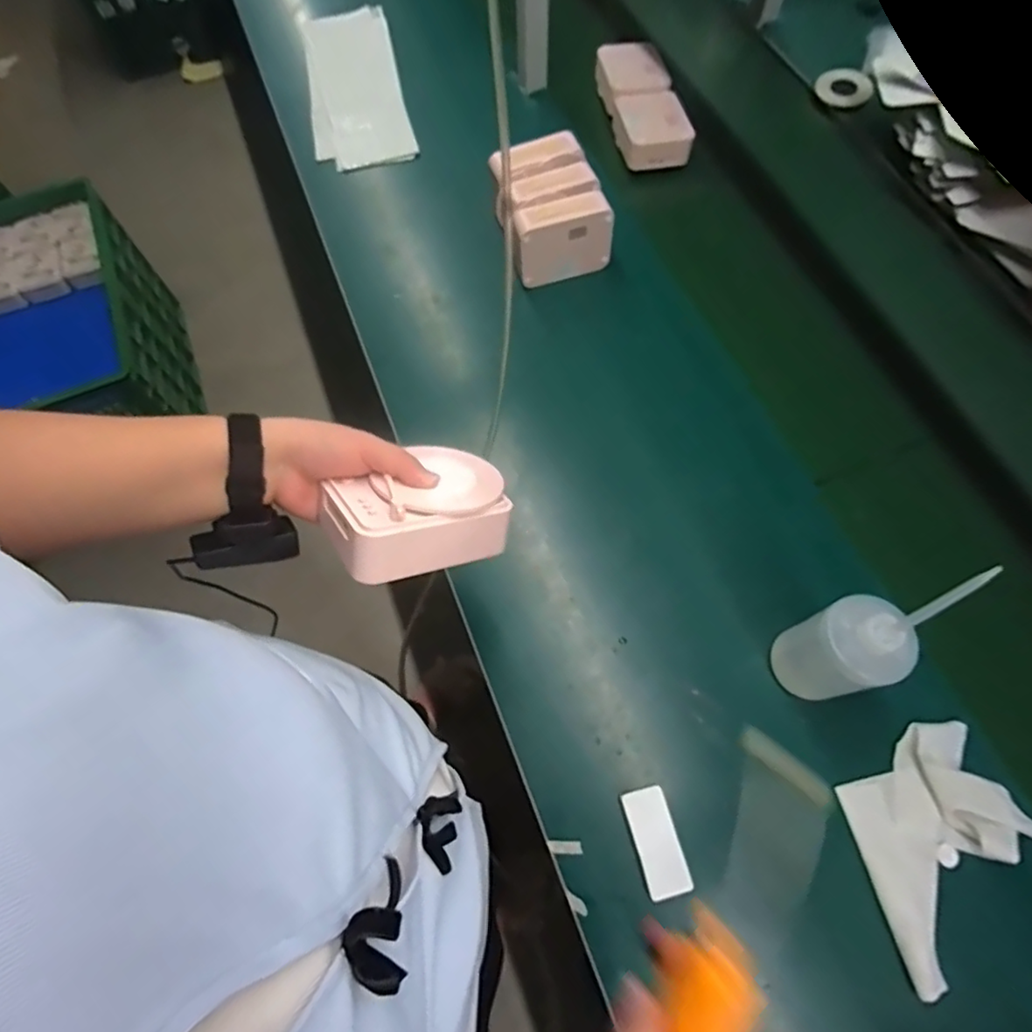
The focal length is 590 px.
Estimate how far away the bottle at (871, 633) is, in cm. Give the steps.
Opposite edges: (772, 672), (1001, 567)
True span ≈ 22.4 cm
Span in pixels = √((1001 - 772)² + (672 - 567)²) = 252 px
Distance = focal length · true span / span in pixels = 590 · 22.4 / 252 = 52.4 cm
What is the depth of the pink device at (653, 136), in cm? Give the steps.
Opposite edges: (612, 131), (694, 131)
True span ≈ 12.7 cm
Span in pixels = 694 - 612 = 82 px
Distance = focal length · true span / span in pixels = 590 · 12.7 / 82 = 91.4 cm
